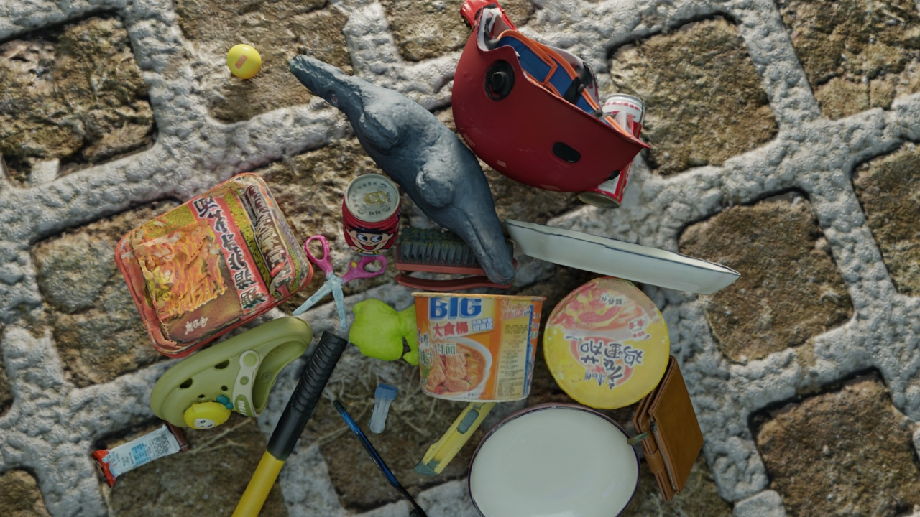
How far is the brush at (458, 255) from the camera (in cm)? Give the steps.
Opposite edges: (396, 275), (508, 287)
Real size across the view: about 13.4 cm
Apparent size = sqrt((508 - 396)^2 + (287 - 275)^2) = 113 px
Focal length: about 660 px
Depth = focal length * real size / apparent size = 660 * 13.4 / 113 = 78.3 cm
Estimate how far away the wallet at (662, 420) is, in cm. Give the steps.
Opposite edges: (672, 356), (664, 500)
Real size across the view: about 16.1 cm
Apparent size = sqrt((672 - 664)^2 + (500 - 356)^2) = 144 px
Depth = focal length * real size / apparent size = 660 * 16.1 / 144 = 73.8 cm
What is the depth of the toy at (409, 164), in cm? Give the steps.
Opposite edges: (297, 55), (514, 275)
Real size across the view: about 35.4 cm
Apparent size = sqrt((514 - 297)^2 + (275 - 55)^2) = 309 px
Depth = focal length * real size / apparent size = 660 * 35.4 / 309 = 75.6 cm
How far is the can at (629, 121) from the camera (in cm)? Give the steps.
Opposite edges: (628, 94), (597, 207)
Real size across the view: about 14.4 cm
Apparent size = sqrt((628 - 597)^2 + (207 - 94)^2) = 117 px
Depth = focal length * real size / apparent size = 660 * 14.4 / 117 = 81.2 cm
